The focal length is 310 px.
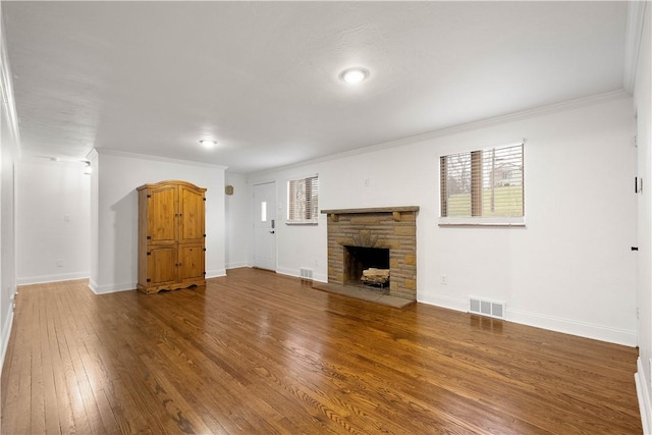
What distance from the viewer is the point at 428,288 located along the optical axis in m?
4.31

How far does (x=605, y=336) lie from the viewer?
2949 millimetres

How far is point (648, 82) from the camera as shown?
1.72 m

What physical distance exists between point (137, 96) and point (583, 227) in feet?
15.0

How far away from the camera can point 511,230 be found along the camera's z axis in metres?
3.55

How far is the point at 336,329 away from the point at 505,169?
270cm

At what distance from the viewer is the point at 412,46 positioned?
84.0 inches

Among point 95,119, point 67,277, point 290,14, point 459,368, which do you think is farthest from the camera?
point 67,277

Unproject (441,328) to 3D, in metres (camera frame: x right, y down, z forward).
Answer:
(1.25, 1.20, 3.31)

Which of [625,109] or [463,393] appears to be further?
[625,109]

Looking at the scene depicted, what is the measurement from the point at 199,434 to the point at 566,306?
11.6 feet

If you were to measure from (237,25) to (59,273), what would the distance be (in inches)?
262

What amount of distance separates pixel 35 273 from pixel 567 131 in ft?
28.3

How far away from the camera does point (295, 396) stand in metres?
2.04

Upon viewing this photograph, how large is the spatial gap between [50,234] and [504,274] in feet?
25.7

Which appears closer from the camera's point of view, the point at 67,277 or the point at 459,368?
the point at 459,368

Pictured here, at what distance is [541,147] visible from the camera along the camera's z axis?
131 inches

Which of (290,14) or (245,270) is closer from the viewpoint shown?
(290,14)

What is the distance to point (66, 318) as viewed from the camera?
370cm

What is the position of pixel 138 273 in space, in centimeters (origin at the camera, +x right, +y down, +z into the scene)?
(-328, 98, 535)

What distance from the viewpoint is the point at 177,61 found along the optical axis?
232cm

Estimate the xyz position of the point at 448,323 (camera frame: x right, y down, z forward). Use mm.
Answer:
(1393, 1202, 3477)

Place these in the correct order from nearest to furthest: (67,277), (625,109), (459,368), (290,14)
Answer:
(290,14) → (459,368) → (625,109) → (67,277)
